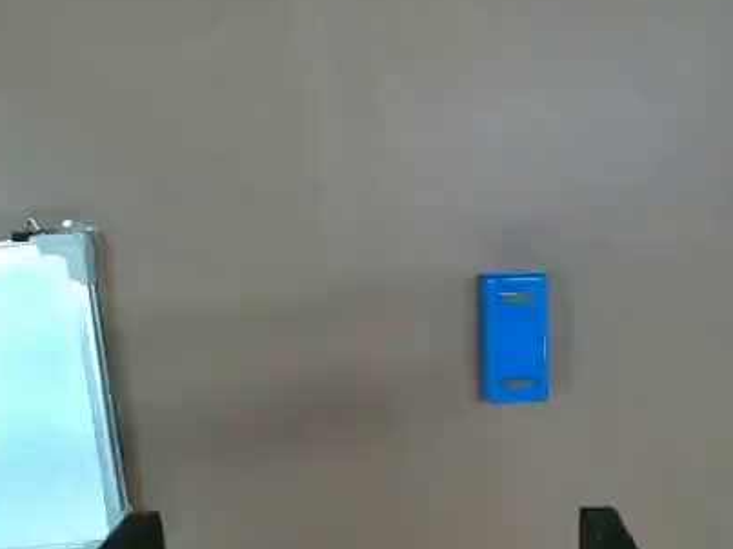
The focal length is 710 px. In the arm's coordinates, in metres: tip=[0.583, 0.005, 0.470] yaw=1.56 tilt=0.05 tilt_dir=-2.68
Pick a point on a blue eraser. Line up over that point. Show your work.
Blue eraser: at (513, 299)
Going straight down, the gripper lands at: (422, 293)
Error right in the image ≈ 0.076 m
Error up in the image ≈ -0.003 m
Image right, in the arm's axes = (cos(yaw), sin(yaw)) = (cos(1.56), sin(1.56)) = (0.011, 1.000)
Image up, in the arm's axes = (-sin(yaw), cos(yaw)) = (-1.000, 0.011)
Move = error right * image right + error up * image up = 0.076 * (0.011, 1.000) + (-0.003) * (-1.000, 0.011) = (0.004, 0.076) m
Target = tip + move = (0.583, 0.005) + (0.004, 0.076) = (0.587, 0.081) m
Distance to move = sqrt(0.004^2 + 0.076^2) = 0.076 m
Lined up before the move (within 0.02 m)? 0.076 >= 0.02, so no
